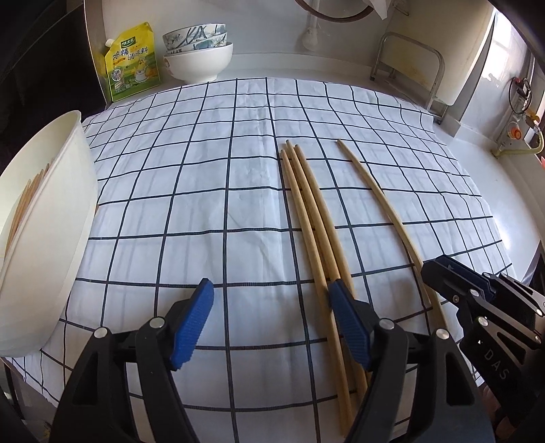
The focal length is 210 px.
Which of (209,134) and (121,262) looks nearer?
(121,262)

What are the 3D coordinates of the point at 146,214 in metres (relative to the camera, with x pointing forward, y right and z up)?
(0.150, -0.104, 0.012)

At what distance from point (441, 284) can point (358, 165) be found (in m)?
0.136

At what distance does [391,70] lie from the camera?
1.284ft

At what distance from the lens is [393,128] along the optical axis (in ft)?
0.829

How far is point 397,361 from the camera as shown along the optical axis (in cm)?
5.0

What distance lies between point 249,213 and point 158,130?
0.184 m

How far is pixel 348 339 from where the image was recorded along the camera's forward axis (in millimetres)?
80

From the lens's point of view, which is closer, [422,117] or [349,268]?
[349,268]

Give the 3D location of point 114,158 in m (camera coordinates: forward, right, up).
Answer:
(0.189, -0.191, 0.084)

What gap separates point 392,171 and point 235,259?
18.7cm

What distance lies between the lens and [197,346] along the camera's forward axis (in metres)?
0.102

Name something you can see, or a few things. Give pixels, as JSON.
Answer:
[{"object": "bowl", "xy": [51, 238]}]

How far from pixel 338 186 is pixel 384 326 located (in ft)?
0.431

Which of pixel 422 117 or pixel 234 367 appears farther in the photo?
pixel 422 117

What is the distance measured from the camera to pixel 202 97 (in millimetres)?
256

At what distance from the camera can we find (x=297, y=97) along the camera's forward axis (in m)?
0.268

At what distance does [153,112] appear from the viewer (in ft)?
0.795
